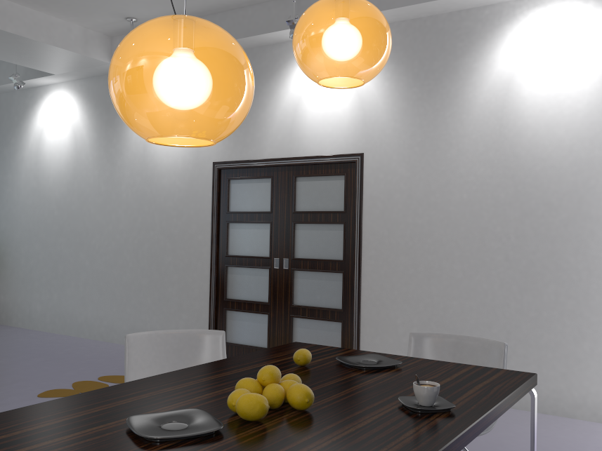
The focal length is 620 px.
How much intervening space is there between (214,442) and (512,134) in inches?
159

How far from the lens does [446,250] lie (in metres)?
5.16

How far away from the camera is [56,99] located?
7975 millimetres

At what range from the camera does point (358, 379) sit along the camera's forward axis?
7.44 ft

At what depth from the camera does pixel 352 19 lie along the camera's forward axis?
2.08 m

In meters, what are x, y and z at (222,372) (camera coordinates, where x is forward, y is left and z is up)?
(2.33, 0.29, -0.55)

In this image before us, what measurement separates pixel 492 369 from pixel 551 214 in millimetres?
2593

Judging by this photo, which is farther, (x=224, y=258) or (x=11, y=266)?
(x=11, y=266)

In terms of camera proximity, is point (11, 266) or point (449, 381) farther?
point (11, 266)

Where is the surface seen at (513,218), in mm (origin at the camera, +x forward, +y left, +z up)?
(4877, -1660, 55)

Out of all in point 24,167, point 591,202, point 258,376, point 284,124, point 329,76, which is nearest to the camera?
point 258,376

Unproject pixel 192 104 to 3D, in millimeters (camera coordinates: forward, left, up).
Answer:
(1404, 245, 275)

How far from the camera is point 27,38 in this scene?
612cm

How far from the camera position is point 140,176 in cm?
712

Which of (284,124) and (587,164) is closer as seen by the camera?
(587,164)

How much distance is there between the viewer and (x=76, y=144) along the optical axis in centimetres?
774

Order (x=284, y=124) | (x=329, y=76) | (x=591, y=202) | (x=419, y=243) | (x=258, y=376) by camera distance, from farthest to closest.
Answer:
(x=284, y=124)
(x=419, y=243)
(x=591, y=202)
(x=329, y=76)
(x=258, y=376)

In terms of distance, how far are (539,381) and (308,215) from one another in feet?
8.02

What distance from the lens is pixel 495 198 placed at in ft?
16.3

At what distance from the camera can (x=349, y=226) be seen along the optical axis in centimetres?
567

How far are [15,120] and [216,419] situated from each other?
794 cm

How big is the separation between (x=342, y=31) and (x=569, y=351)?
11.6ft

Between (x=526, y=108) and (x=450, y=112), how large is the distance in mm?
605
